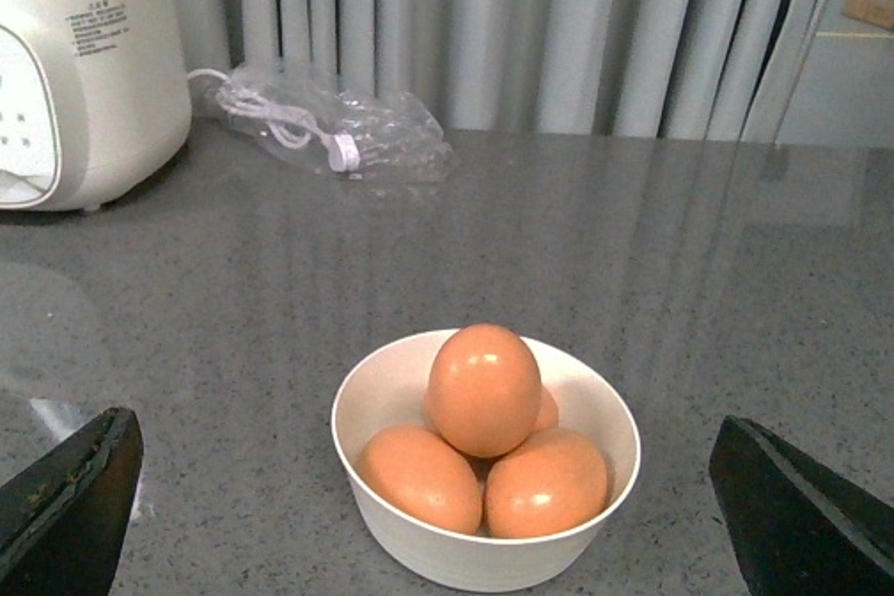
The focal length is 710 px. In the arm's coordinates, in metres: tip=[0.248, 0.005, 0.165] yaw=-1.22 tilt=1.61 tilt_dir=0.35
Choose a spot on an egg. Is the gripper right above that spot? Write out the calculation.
Egg: pixel (481, 391)
Spot straight below the gripper: below the image
Offset right in the image: about 0.033 m
Offset up in the image: about 0.124 m
Image right, in the arm's axes = (cos(yaw), sin(yaw)) = (cos(-1.22), sin(-1.22)) = (0.344, -0.939)
Image up, in the arm's axes = (-sin(yaw), cos(yaw)) = (0.939, 0.344)
Move = offset right * image right + offset up * image up = 0.033 * (0.344, -0.939) + 0.124 * (0.939, 0.344) = (0.128, 0.012) m
New position = tip + move = (0.248, 0.005) + (0.128, 0.012) = (0.376, 0.017) m
Distance to move = sqrt(0.128^2 + 0.012^2) = 0.129 m
Lined up (within 0.02 m)? 0.129 >= 0.02, so no
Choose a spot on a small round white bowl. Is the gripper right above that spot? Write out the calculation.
Small round white bowl: pixel (485, 561)
Spot straight below the gripper: below the image
Offset right in the image: about 0.031 m
Offset up in the image: about 0.087 m
Image right, in the arm's axes = (cos(yaw), sin(yaw)) = (cos(-1.22), sin(-1.22)) = (0.344, -0.939)
Image up, in the arm's axes = (-sin(yaw), cos(yaw)) = (0.939, 0.344)
Move = offset right * image right + offset up * image up = 0.031 * (0.344, -0.939) + 0.087 * (0.939, 0.344) = (0.092, 0.001) m
New position = tip + move = (0.248, 0.005) + (0.092, 0.001) = (0.340, 0.006) m
Distance to move = sqrt(0.092^2 + 0.001^2) = 0.092 m
Lined up (within 0.02 m)? 0.092 >= 0.02, so no
